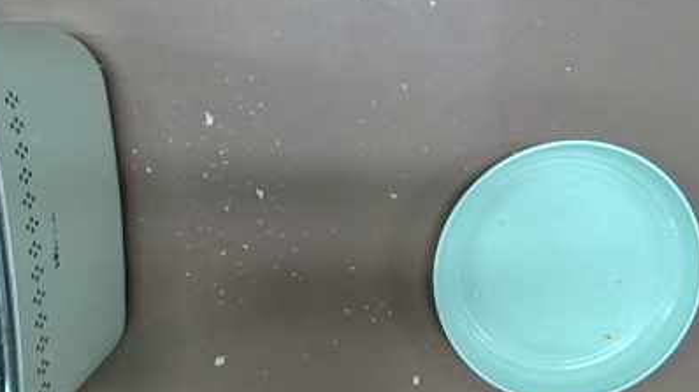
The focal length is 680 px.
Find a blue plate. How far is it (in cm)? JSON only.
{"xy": [569, 257], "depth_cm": 50.9}
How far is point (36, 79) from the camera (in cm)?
37.6
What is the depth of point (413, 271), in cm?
51.4
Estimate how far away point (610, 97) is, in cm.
49.8
